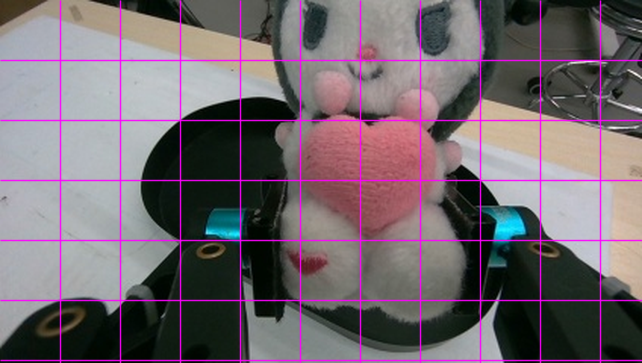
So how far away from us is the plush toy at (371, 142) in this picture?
0.072 meters.
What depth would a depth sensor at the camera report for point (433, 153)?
0.078 meters.
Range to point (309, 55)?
0.080 meters.
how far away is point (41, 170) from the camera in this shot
0.333 meters.
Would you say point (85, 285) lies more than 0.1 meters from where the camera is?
Yep.
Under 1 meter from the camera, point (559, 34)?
Nope.
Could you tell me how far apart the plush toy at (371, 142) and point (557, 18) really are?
2.034 meters.
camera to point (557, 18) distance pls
1.574 meters.
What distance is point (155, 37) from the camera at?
0.495 meters.
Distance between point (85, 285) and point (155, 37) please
0.388 meters.
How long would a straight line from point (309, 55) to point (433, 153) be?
0.038 meters.
